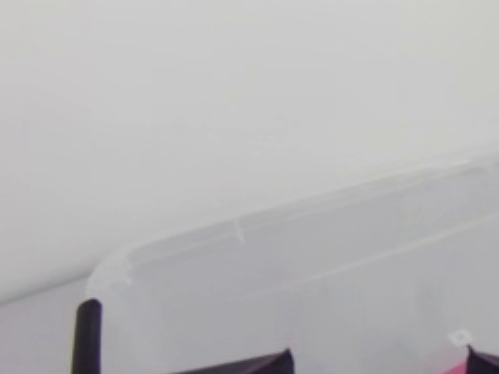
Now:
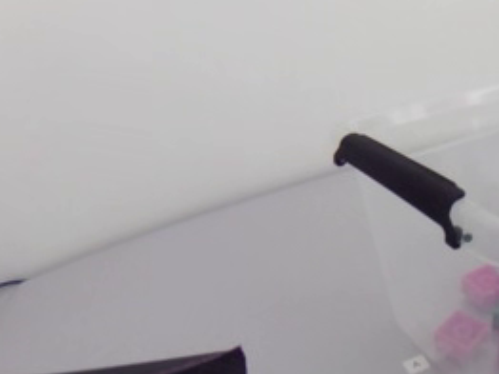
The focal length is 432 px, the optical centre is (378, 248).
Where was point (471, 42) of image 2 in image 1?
[412, 66]
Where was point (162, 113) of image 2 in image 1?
[27, 162]
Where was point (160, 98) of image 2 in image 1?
[23, 144]
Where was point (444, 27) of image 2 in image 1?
[376, 46]
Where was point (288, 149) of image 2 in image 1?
[173, 204]
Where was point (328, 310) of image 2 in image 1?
out of view
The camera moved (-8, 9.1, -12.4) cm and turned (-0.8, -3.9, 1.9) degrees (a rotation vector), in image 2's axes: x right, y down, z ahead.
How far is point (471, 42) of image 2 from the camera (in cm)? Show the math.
Match in image 1: (412, 66)
Lens distortion: too large to triangulate
Depth ~ 62.8 cm
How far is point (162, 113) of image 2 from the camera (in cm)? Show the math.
Match in image 1: (27, 162)
Lens distortion: too large to triangulate
Depth ~ 50.0 cm
